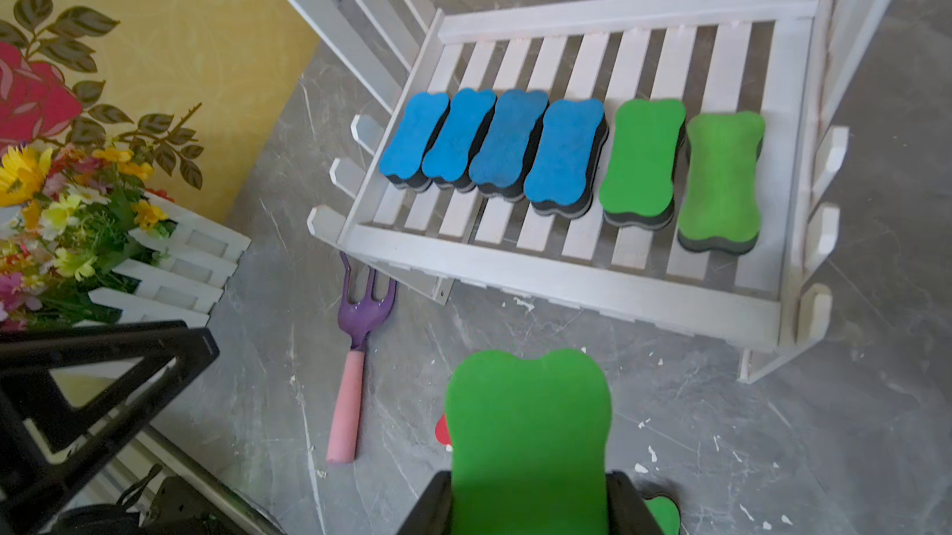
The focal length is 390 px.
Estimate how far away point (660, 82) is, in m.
0.257
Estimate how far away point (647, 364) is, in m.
0.328
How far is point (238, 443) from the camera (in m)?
0.450
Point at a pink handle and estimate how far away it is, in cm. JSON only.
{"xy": [347, 410], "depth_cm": 39.2}
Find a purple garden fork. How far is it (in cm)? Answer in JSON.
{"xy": [362, 316], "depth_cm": 43.8}
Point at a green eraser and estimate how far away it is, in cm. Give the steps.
Pixel: (718, 217)
Edges: (717, 249), (726, 114)
Apparent span = √((726 - 717)² + (249 - 114)²) = 135 px
True span ≈ 7.0 cm
Depth = focal length · true span / apparent span = 390 · 7.0 / 135 = 20.2 cm
